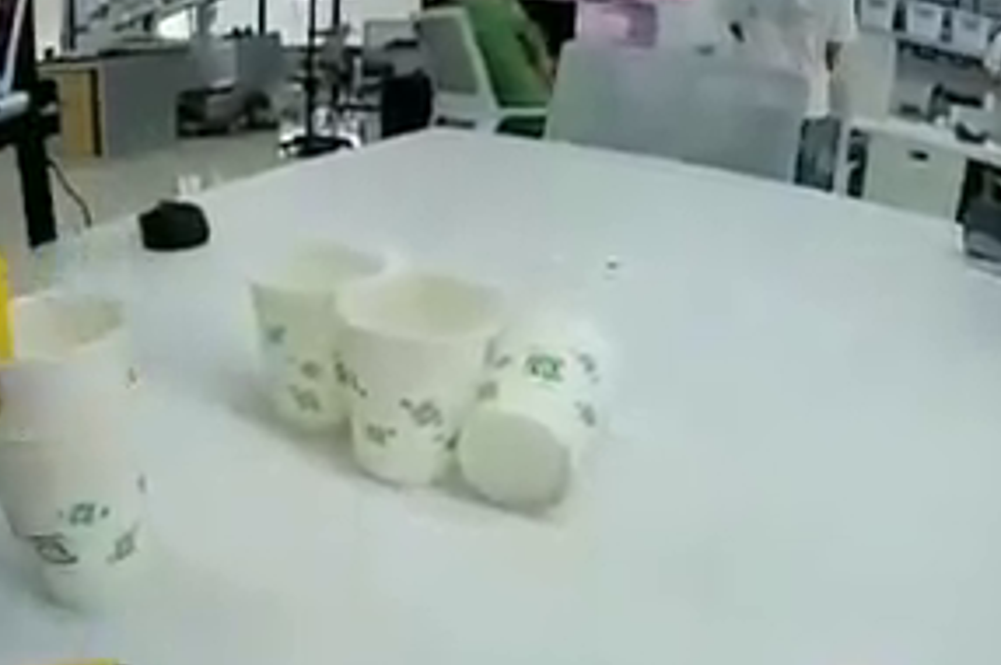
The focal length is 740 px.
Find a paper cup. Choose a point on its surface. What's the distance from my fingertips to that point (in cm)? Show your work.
Where the fingertips would meet: at (523, 628), depth ≈ 12.8 cm
Paper cup: at (435, 369), depth ≈ 31.6 cm
Forward = object depth − fingertip depth = 31.6 − 12.8 = 18.8 cm
Right of the fingertips ≈ -2.3 cm
Down from the fingertips ≈ -3.7 cm
Distance = √(forward² + right² + down²) = √(18.8² + (-2.3)² + (-3.7)²) = 19.3 cm
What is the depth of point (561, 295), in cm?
59.0
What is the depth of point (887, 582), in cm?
28.5
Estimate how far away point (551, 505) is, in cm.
34.0
